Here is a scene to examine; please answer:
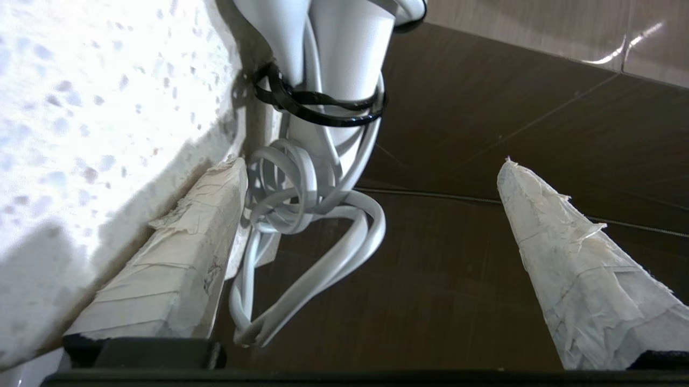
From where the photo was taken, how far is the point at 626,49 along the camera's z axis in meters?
0.334

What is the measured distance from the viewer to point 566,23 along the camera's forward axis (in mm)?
331

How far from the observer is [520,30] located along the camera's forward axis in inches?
12.81

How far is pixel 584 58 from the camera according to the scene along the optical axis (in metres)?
0.334

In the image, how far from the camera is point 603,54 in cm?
33.4

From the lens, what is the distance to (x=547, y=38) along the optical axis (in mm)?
329
